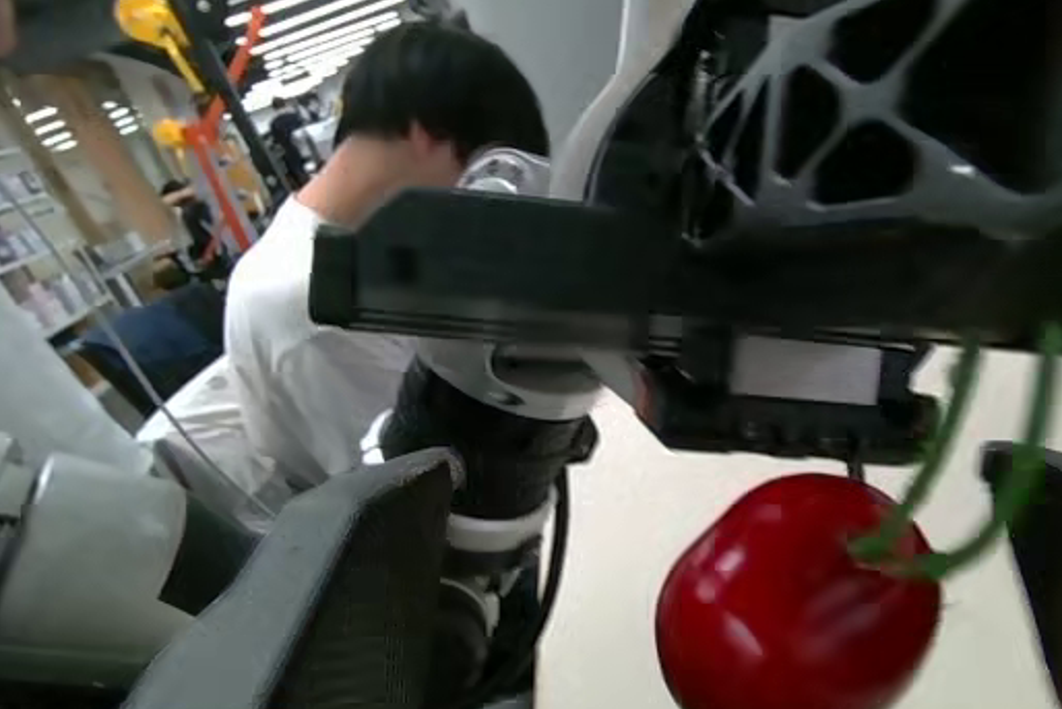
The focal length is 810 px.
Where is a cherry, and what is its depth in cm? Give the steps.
Pixel: (798, 614)
Edge pixels: (709, 529), (886, 705)
Size in pixels = sqrt((886 - 709)^2 + (705 - 529)^2) = 250 px
True size ≈ 2.5 cm
Depth = focal length * true size / size in pixels = 810 * 2.5 / 250 = 8.1 cm
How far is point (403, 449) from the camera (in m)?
0.262
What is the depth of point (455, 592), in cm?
27.6
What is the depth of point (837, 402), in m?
0.101
